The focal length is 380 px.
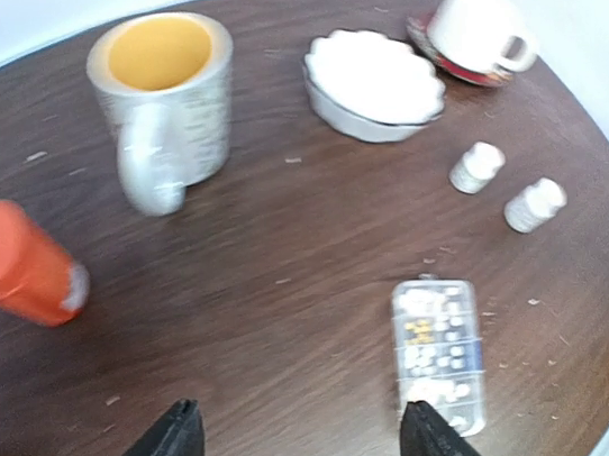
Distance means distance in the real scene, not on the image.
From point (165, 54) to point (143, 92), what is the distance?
0.073 metres

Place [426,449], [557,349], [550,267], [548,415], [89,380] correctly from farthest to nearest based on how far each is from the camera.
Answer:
1. [550,267]
2. [557,349]
3. [548,415]
4. [89,380]
5. [426,449]

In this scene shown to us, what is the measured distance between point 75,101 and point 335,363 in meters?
0.359

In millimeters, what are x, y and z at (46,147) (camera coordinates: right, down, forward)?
(-253, -79, 306)

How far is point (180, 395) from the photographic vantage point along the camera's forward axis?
245 millimetres

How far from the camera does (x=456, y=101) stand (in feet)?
1.385

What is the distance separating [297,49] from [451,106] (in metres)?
0.195

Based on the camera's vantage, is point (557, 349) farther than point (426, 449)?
Yes

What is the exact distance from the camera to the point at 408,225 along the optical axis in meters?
0.335

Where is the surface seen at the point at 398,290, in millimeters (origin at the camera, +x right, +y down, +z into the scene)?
(78, 52, 306)

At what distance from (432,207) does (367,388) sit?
0.178 metres

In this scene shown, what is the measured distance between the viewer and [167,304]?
271 mm

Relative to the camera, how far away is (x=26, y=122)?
0.314 meters

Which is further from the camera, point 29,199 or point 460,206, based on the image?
point 460,206

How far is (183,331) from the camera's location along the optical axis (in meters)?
0.265

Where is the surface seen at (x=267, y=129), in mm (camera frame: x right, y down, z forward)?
(-35, -94, 354)

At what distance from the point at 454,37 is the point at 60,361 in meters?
0.541

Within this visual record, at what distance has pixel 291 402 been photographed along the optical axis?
0.257 m

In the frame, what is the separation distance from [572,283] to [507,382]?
0.147 m

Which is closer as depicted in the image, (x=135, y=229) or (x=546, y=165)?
(x=135, y=229)

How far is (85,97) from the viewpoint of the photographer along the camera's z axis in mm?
338

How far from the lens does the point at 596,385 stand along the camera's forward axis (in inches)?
11.69

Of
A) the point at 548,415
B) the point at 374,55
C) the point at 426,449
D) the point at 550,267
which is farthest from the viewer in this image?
the point at 374,55
